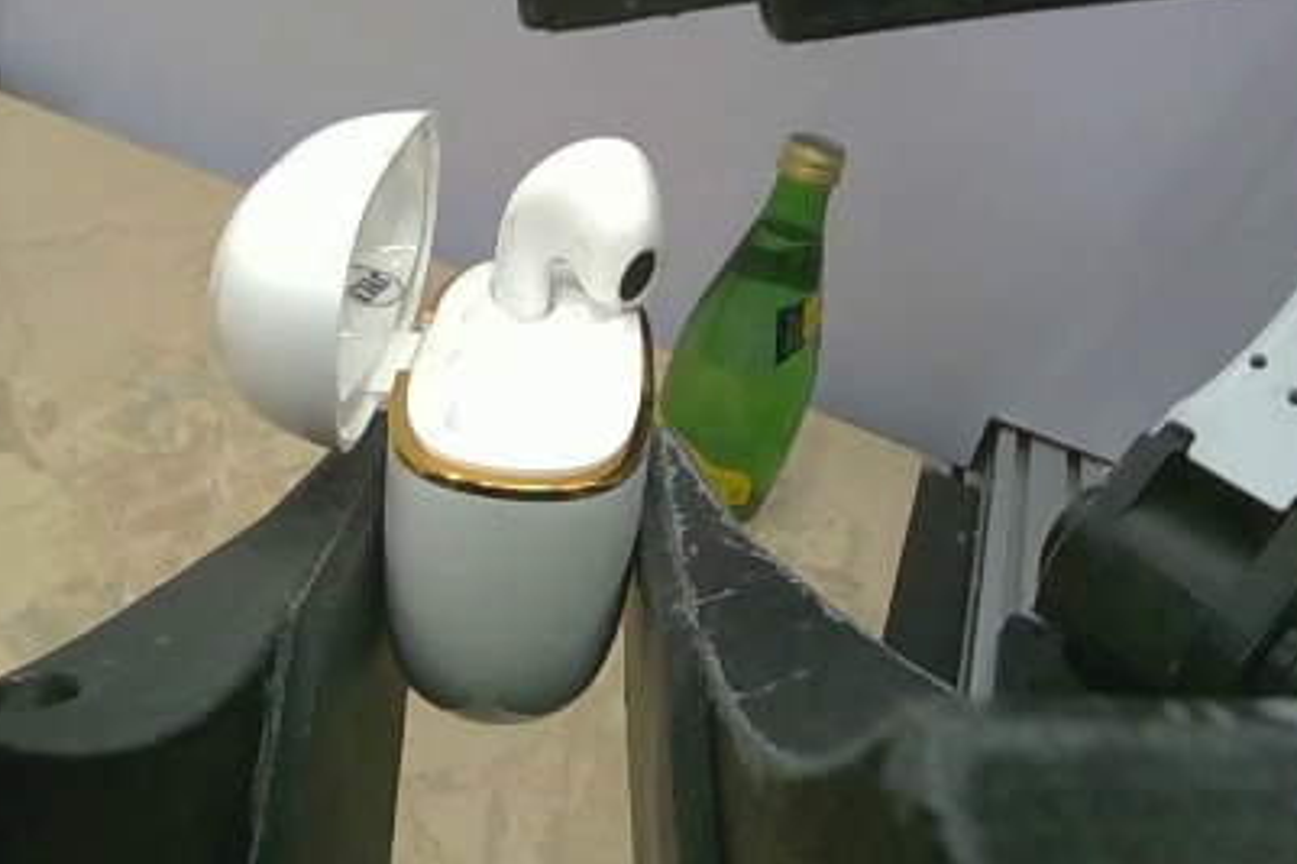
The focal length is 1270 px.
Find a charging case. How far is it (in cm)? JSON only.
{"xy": [522, 422], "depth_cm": 10.6}
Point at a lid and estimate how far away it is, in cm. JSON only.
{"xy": [321, 263], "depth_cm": 10.8}
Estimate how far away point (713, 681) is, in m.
0.077
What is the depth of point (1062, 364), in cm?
71.9
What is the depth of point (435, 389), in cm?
11.0
